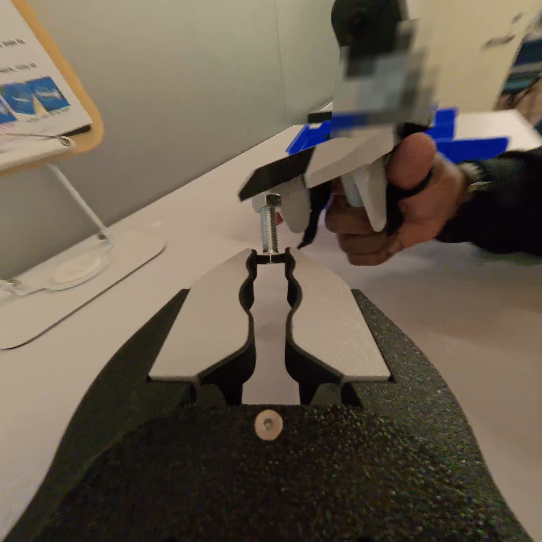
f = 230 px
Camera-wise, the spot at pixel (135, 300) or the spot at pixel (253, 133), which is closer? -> the spot at pixel (135, 300)
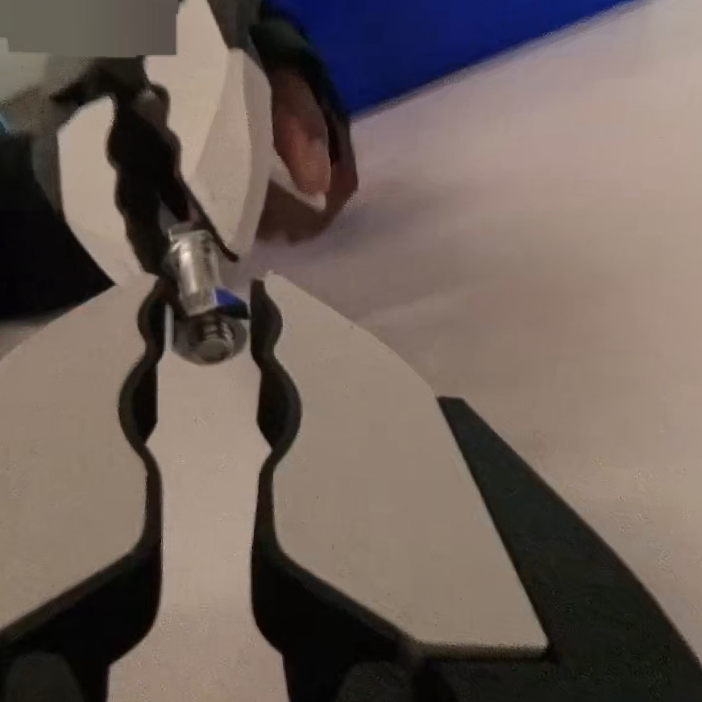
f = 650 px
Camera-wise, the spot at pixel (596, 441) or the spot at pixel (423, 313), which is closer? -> the spot at pixel (596, 441)
